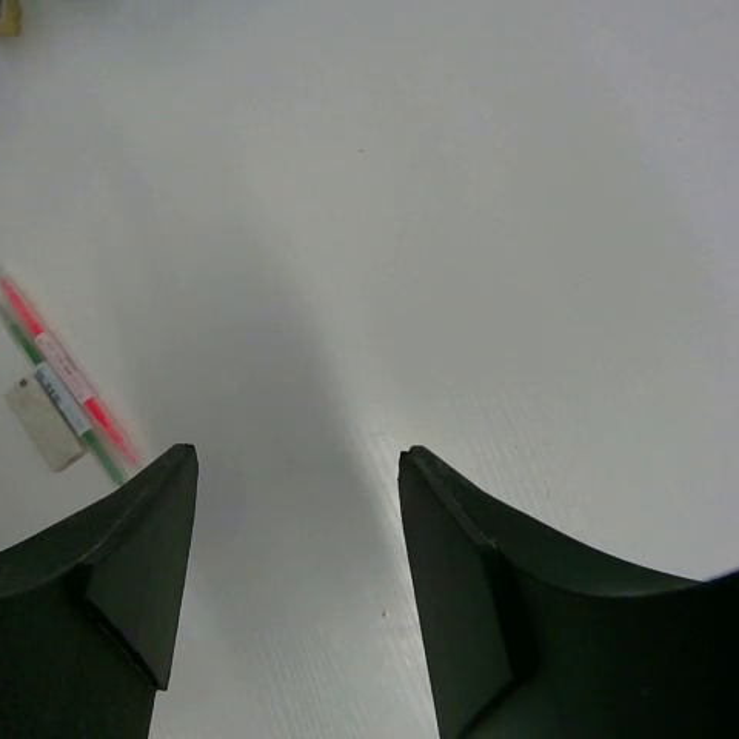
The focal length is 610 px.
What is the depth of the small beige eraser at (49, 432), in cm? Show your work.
Physical size ≈ 5.6 cm
Edges: (15, 383), (71, 463)
Size in pixels = √((71 − 15)² + (463 − 383)²) = 98 px
Depth = focal length × physical size ÷ size in pixels = 610 × 5.6 ÷ 98 = 34.9 cm
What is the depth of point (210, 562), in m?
0.325
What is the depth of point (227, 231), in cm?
35.6
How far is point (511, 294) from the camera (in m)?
0.343
